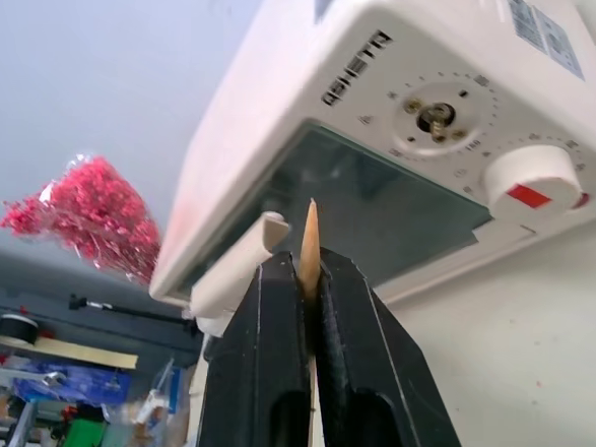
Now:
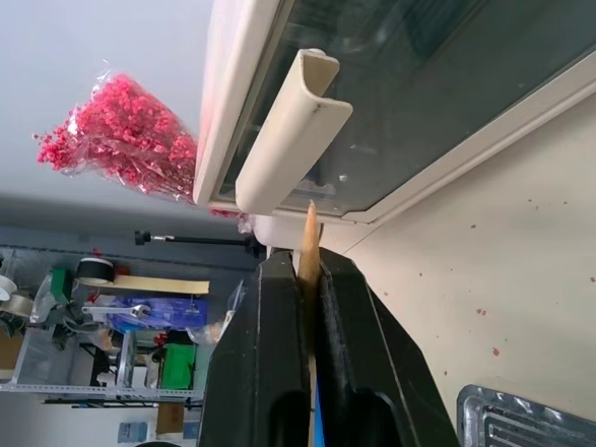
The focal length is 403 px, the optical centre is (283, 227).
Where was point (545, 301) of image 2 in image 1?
hidden
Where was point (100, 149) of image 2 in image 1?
[64, 223]
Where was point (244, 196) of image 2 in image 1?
[197, 304]
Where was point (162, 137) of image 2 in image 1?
[127, 220]
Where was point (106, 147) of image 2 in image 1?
[70, 221]
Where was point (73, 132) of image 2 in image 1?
[43, 204]
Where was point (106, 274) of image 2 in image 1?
[27, 335]
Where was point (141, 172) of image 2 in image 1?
[99, 248]
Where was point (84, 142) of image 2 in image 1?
[51, 215]
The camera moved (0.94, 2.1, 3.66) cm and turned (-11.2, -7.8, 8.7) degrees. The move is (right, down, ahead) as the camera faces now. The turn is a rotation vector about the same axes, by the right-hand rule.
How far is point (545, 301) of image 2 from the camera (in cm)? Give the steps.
Same point in image 1: hidden, so can't triangulate
Depth by eye ~ 24.0 cm
